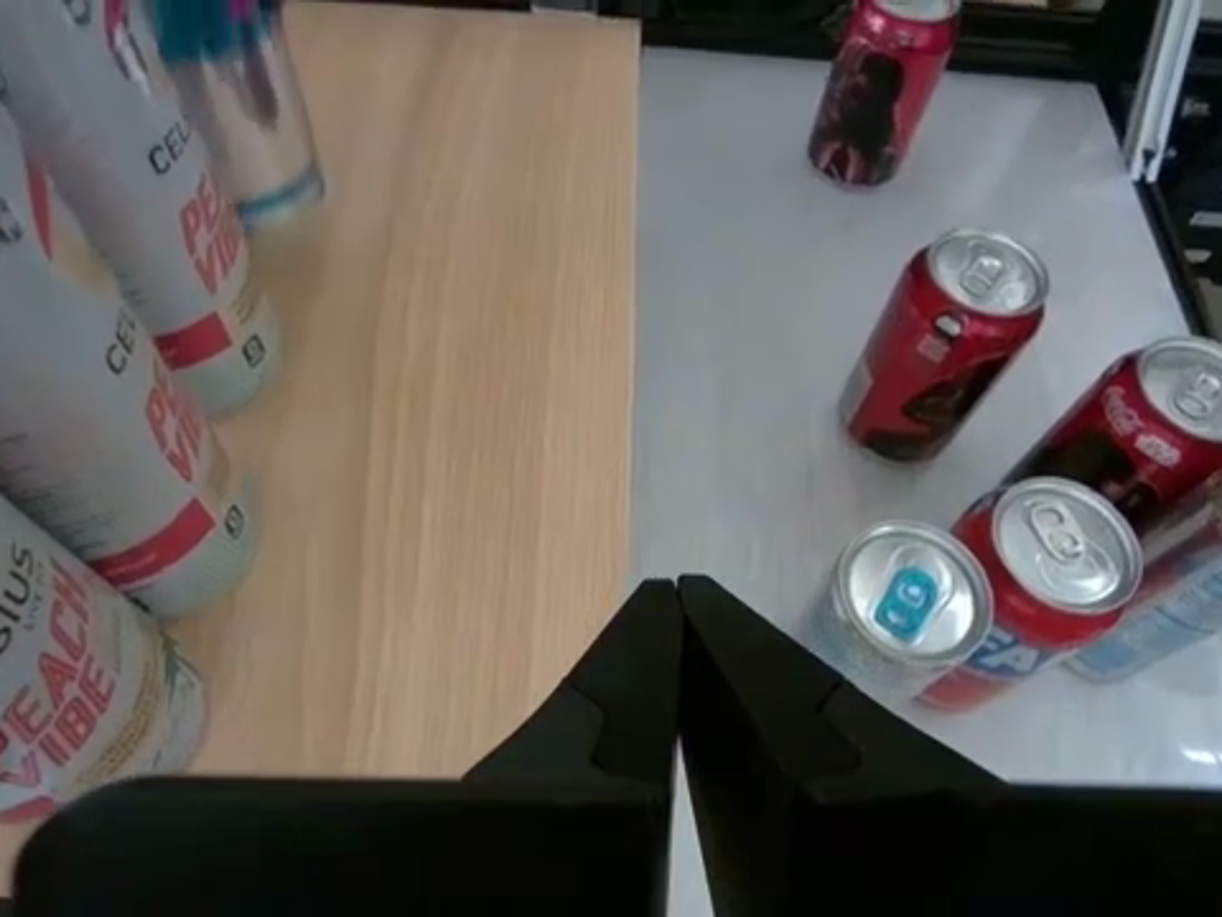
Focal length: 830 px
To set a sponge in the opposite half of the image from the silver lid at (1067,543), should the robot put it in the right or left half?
Left.
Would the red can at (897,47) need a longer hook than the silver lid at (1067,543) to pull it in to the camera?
Yes.
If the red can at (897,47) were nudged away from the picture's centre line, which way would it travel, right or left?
Right.
